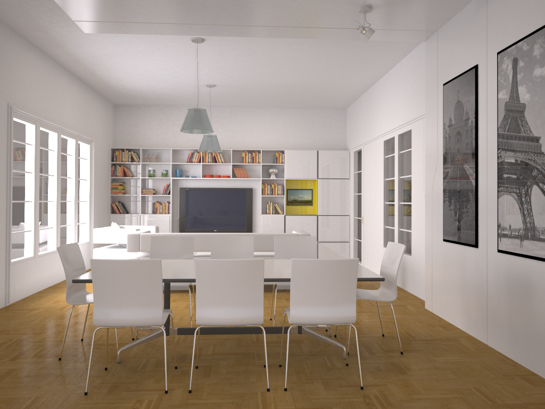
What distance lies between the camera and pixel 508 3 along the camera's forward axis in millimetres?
4062

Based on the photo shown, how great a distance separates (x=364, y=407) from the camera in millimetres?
3029

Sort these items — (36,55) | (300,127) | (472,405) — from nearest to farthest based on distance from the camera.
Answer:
(472,405) < (36,55) < (300,127)

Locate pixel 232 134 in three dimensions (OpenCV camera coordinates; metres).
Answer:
(-0.93, -1.40, 10.97)

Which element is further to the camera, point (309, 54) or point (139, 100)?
point (139, 100)

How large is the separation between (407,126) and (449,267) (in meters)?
2.57

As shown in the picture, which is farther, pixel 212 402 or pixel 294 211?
pixel 294 211

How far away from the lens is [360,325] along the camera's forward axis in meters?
5.05

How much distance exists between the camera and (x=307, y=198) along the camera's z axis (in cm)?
1096

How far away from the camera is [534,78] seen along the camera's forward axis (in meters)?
3.65

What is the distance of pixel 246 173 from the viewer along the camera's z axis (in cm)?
1065

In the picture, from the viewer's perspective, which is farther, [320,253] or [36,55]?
[320,253]

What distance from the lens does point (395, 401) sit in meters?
3.13

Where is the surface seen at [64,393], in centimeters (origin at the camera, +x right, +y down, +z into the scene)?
(-142, 136, 323)

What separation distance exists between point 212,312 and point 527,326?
2508mm

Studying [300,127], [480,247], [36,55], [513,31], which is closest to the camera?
[513,31]

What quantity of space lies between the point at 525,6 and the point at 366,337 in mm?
3210

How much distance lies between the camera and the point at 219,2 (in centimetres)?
476

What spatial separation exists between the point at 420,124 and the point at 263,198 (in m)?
5.05

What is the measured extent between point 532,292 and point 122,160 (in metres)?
8.79

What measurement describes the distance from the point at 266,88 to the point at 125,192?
4.10 meters

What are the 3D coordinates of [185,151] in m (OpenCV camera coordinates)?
(-1.99, -0.99, 10.80)

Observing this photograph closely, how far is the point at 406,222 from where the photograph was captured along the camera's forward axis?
23.5 feet
